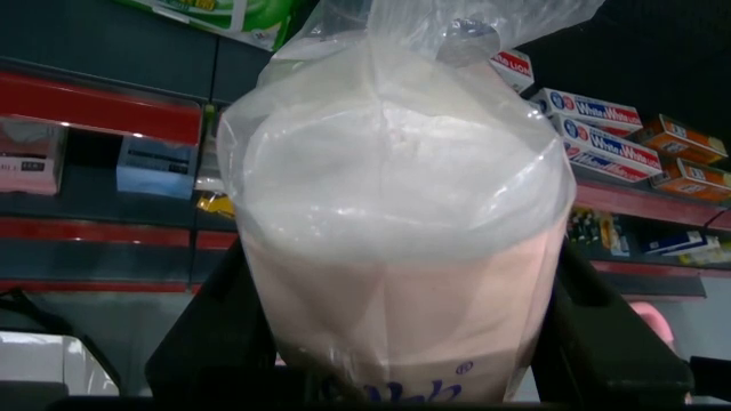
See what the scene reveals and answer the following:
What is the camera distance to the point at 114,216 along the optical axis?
2.101 feet

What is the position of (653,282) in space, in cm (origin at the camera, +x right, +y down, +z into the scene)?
(102.7, 25.6, 130.9)

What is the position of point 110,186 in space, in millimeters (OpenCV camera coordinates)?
(-427, -39, 646)

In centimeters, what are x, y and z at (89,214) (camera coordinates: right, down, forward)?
(-44.8, 0.8, 62.7)

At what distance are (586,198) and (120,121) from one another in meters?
0.577

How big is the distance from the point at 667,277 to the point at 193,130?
1627 mm

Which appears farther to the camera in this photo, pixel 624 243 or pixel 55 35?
pixel 624 243

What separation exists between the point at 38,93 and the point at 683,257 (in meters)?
1.557

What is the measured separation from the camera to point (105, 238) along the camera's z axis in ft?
2.149

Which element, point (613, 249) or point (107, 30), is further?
point (613, 249)

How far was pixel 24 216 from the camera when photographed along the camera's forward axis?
1.967ft

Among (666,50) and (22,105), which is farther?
(666,50)

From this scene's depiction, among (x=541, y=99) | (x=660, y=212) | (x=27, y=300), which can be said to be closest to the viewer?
(x=541, y=99)

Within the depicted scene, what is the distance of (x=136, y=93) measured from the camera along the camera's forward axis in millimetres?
309

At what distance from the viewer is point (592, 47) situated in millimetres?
630

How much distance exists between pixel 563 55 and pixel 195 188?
66.2 cm

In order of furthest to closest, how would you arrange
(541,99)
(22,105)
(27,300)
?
(27,300), (541,99), (22,105)

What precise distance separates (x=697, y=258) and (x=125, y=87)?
1.526m

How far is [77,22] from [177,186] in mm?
390

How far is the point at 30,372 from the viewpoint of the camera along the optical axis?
2.637ft

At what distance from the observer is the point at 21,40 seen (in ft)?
0.938

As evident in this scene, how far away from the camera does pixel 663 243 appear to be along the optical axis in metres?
1.141

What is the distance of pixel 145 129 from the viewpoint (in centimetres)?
32.9
